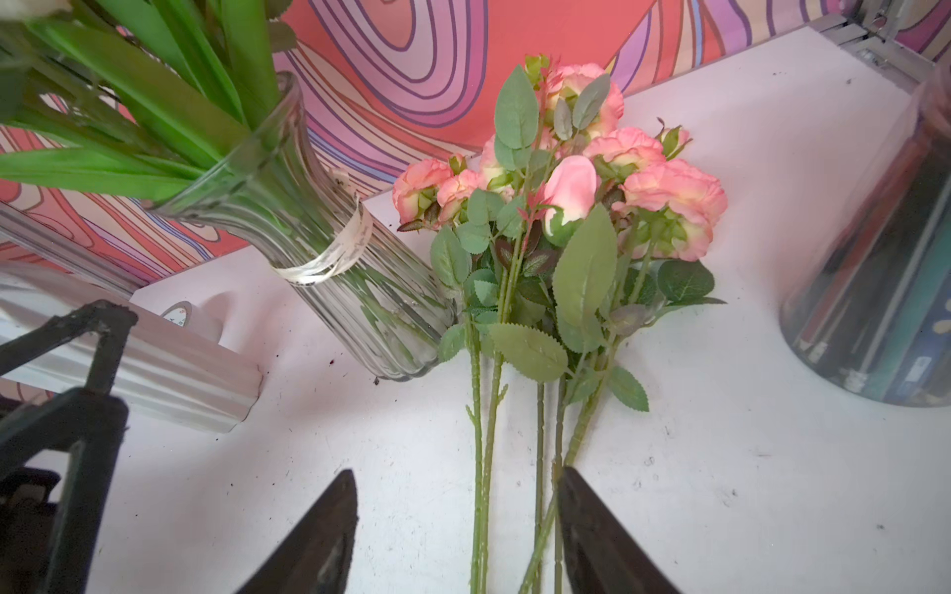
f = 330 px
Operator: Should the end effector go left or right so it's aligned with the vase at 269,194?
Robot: Left
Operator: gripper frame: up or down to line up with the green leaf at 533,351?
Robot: Down
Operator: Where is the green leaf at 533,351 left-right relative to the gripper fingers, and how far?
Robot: 0.049 meters right
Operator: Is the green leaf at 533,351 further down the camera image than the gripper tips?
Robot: No
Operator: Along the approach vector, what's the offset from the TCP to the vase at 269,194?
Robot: Around 0.109 meters
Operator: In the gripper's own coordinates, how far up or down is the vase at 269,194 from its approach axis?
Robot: 0.056 meters up
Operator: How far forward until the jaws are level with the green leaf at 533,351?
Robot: Around 0.125 meters
